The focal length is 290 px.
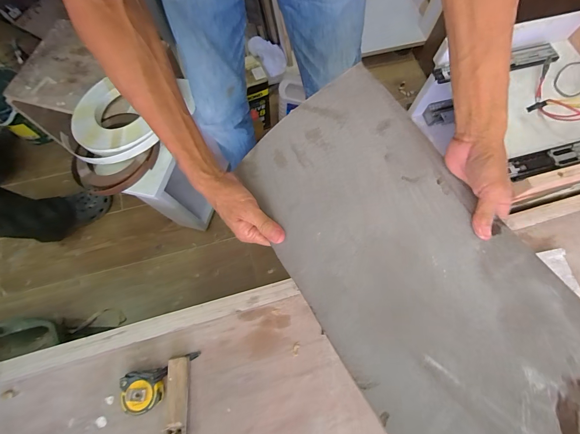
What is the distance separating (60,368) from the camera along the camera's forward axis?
540mm

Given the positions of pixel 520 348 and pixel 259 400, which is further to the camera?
pixel 259 400

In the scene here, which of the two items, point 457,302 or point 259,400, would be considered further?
point 259,400

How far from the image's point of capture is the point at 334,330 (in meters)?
0.33

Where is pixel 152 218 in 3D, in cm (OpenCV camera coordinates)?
(-50.0, 0.6, 105.7)

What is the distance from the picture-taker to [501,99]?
0.32 m

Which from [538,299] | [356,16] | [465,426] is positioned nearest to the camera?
[465,426]

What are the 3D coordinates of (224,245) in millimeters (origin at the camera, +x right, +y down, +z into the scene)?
(-226, 99, 1014)

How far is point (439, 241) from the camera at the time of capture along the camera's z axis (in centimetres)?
34.6

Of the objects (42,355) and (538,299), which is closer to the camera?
(538,299)

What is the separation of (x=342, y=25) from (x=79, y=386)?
816 mm

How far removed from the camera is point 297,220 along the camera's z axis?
1.225 ft

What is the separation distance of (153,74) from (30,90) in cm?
76.4

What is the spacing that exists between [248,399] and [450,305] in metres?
0.42

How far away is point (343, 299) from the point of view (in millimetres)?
338

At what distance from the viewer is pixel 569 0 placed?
2.207 ft

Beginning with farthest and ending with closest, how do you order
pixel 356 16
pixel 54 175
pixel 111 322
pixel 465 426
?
pixel 54 175 > pixel 111 322 > pixel 356 16 > pixel 465 426

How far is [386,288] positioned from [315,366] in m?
0.32

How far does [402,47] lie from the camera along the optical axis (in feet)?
4.24

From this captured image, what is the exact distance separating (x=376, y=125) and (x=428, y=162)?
0.274 feet

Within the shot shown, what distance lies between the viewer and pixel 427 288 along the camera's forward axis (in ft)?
1.09

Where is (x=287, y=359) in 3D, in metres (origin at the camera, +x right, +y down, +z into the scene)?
(-0.005, 0.281, 0.574)

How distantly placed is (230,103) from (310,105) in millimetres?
252
